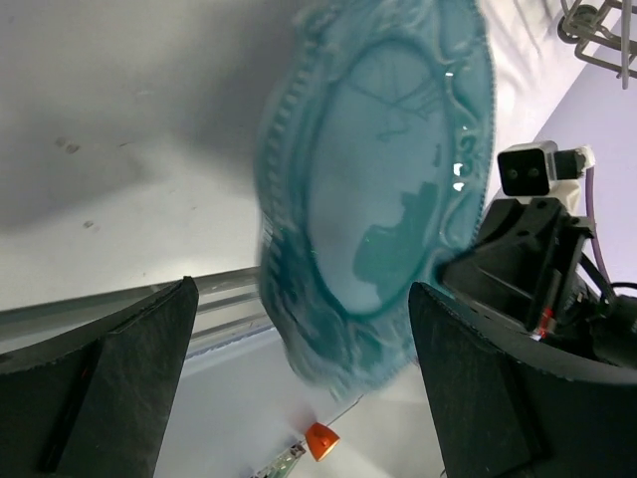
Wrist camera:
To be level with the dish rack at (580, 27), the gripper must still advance 33.9 centimeters.
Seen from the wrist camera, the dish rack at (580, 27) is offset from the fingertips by 26.9 centimeters right.
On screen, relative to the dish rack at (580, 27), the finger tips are lower.
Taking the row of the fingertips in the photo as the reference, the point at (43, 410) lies below it.
